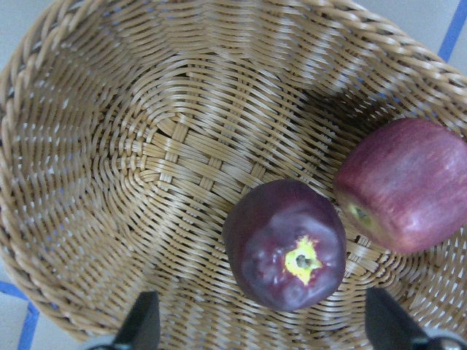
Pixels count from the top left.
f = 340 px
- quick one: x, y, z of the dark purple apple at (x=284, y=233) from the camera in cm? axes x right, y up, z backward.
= (2.6, -3.0, -17.5)
